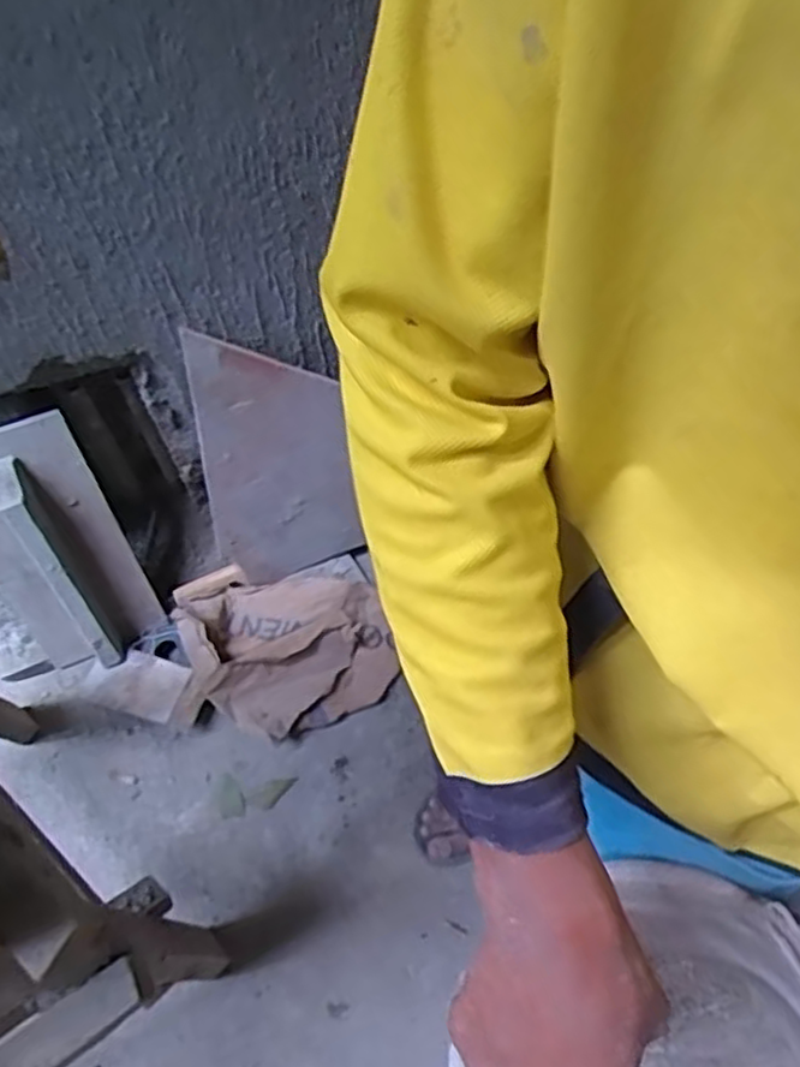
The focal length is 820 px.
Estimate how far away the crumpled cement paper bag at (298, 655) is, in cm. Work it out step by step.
Opposite edges: (184, 655), (396, 655)
Real span: about 32.7 cm
Span in pixels = 396 - 184 = 212 px
Depth = focal length * real span / span in pixels = 820 * 32.7 / 212 = 126.5 cm
